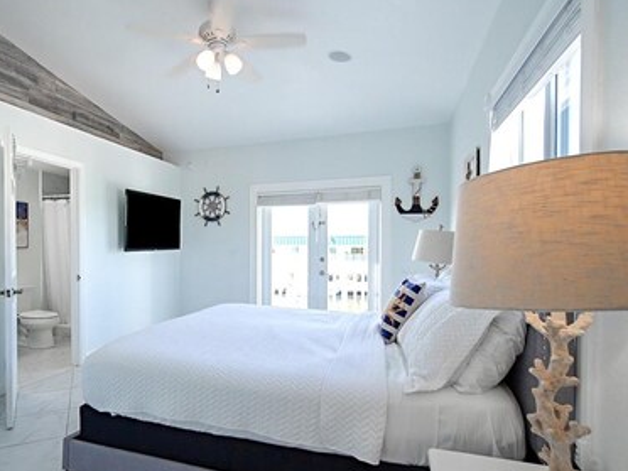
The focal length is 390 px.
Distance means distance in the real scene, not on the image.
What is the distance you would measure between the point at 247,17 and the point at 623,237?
2.80 meters

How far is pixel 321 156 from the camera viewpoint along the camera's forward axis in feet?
15.9

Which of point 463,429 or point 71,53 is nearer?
point 463,429

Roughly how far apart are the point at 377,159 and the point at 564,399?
3673 millimetres

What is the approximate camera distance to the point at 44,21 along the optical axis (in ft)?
9.73

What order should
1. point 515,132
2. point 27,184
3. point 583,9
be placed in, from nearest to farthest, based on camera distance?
point 583,9 → point 515,132 → point 27,184

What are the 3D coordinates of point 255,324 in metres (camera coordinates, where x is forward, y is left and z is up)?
(2.47, 0.40, -0.58)

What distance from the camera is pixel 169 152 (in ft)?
17.3

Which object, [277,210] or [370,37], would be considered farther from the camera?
[277,210]

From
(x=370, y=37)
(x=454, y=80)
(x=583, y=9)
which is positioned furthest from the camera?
(x=454, y=80)

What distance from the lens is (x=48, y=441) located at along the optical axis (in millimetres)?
2091

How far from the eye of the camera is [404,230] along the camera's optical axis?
4595 mm

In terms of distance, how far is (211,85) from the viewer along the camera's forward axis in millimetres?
3826

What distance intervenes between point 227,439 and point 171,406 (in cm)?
28

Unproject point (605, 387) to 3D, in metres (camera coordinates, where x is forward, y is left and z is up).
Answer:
(1.14, -0.74, -0.40)

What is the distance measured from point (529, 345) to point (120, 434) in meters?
1.74

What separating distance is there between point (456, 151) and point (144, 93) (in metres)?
3.12

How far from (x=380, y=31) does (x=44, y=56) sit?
2931 mm

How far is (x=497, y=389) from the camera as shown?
158 cm

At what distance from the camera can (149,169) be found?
457cm

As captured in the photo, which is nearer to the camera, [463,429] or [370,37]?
[463,429]

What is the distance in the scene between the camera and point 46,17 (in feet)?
9.62

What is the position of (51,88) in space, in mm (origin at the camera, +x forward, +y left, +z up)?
(3566, 2570, 1425)
